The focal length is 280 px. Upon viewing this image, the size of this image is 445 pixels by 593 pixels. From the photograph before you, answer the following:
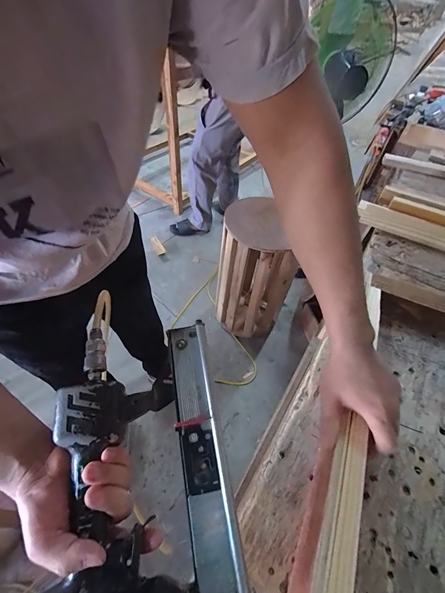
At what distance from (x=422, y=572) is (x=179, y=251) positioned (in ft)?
5.121

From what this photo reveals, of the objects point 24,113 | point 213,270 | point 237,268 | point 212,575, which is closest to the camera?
point 24,113

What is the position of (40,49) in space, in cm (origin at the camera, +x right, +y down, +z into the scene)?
(-12.1, -16.5, 18.6)

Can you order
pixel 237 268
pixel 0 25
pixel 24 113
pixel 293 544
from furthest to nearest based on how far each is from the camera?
pixel 237 268 > pixel 293 544 > pixel 24 113 > pixel 0 25

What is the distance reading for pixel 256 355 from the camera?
4.239 feet

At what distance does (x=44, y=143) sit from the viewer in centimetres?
23.3

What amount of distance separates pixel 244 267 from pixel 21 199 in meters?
0.807

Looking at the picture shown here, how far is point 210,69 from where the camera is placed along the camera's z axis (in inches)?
8.31

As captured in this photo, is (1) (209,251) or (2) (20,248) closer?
(2) (20,248)

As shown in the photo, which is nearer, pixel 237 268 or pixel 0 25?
pixel 0 25

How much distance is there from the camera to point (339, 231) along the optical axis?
27.3 centimetres

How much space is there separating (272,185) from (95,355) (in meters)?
0.270

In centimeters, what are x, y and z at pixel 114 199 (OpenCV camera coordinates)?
(-10.9, -9.9, 28.2)

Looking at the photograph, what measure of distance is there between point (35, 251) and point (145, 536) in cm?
30.9

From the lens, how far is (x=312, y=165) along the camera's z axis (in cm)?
25.1

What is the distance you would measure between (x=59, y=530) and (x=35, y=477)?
0.054 metres

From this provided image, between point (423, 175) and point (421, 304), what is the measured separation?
0.636 m

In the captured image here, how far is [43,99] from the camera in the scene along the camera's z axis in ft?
0.688

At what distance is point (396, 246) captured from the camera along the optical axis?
0.648 meters

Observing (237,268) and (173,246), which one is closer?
(237,268)

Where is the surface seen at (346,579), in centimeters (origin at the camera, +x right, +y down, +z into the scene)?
(10.7, 24.4, 23.8)

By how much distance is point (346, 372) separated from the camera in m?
0.325

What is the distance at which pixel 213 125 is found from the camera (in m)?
1.340
